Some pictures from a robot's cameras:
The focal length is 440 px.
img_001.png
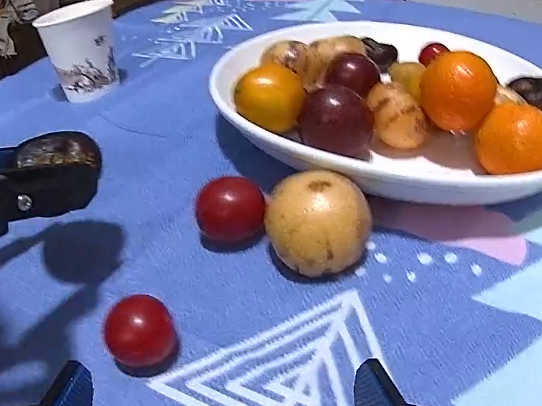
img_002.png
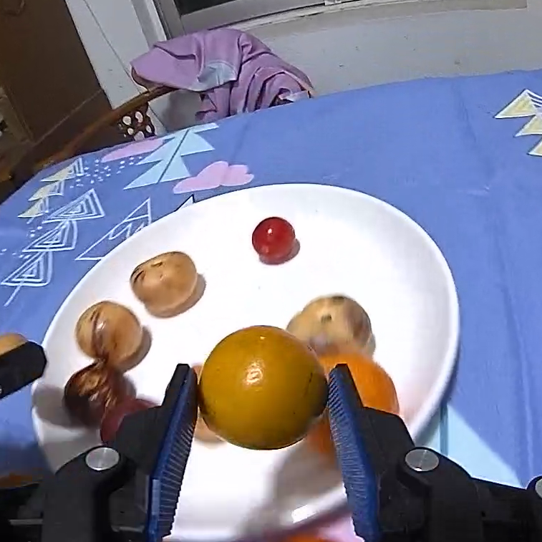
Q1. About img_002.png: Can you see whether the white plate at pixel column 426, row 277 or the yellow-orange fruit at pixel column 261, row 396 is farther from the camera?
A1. Farther: the white plate

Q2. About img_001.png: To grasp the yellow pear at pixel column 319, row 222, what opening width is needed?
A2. Around 4.4 cm across.

